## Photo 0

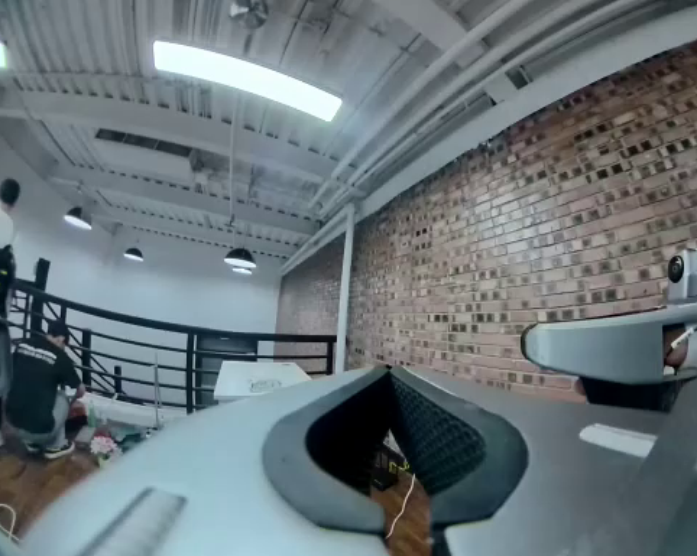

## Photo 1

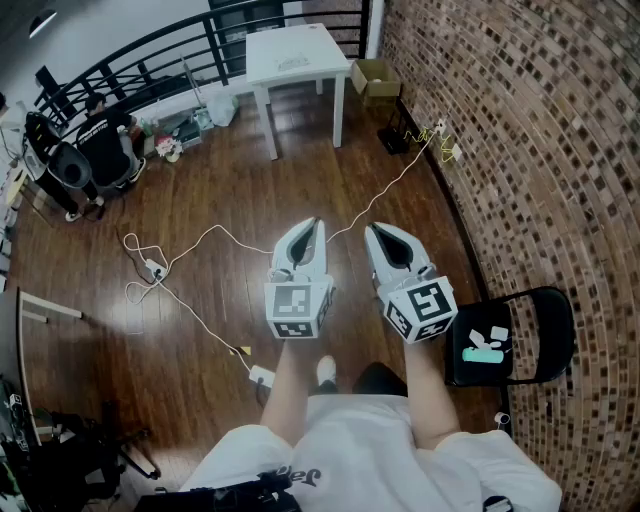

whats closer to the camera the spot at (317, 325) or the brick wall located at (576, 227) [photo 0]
the brick wall located at (576, 227)
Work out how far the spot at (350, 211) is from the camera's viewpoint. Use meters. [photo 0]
2.53 meters
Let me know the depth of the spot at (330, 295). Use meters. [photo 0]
3.18 meters
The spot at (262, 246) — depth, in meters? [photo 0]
5.77 meters
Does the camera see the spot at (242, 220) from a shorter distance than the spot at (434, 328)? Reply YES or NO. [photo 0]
NO
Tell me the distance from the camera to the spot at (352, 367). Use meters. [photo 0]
2.34 meters
